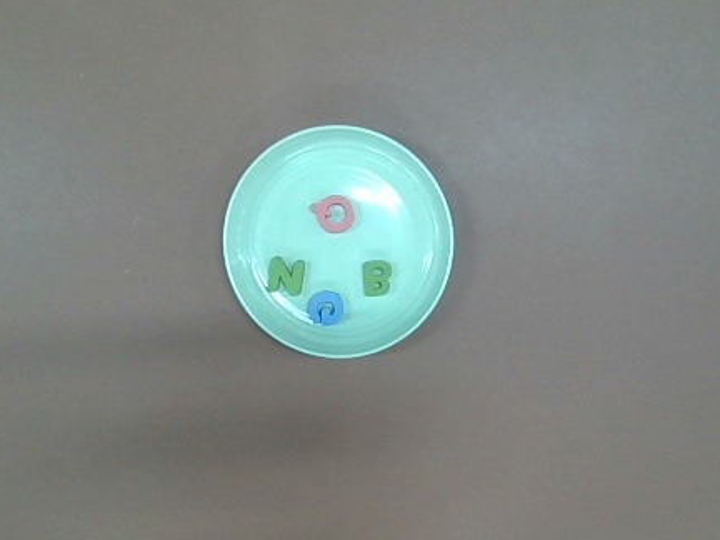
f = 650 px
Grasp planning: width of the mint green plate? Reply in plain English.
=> The mint green plate: about 19.7cm.
